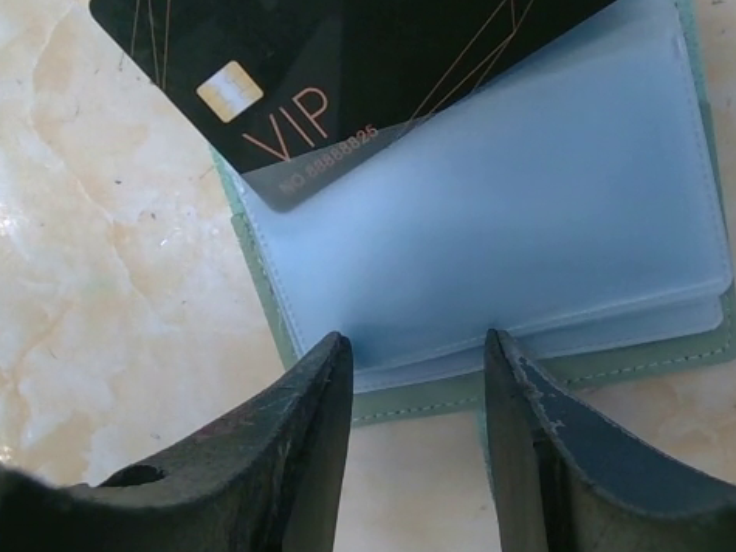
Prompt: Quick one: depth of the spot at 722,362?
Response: Close to 148 mm.

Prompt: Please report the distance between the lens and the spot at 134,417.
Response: Approximately 180 mm.

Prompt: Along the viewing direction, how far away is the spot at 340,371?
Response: Estimated at 126 mm.

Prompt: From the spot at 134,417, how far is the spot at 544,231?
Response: Best guess: 115 mm.

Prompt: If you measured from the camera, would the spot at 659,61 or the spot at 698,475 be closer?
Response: The spot at 698,475 is nearer the lens.

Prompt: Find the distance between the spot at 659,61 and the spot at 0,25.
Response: About 139 mm.

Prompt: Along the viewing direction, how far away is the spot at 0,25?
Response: 151 mm from the camera.

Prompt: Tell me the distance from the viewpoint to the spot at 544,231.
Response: I'd estimate 135 mm.

